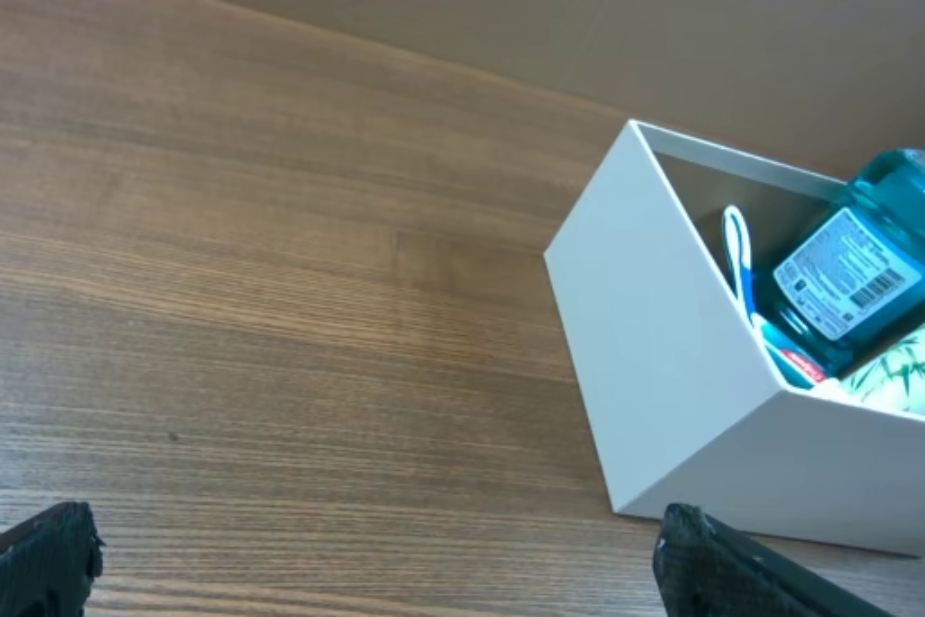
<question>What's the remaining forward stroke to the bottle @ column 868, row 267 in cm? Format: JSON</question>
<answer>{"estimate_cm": 23}</answer>
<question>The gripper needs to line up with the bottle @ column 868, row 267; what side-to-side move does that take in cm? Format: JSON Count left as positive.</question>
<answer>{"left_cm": -27}</answer>
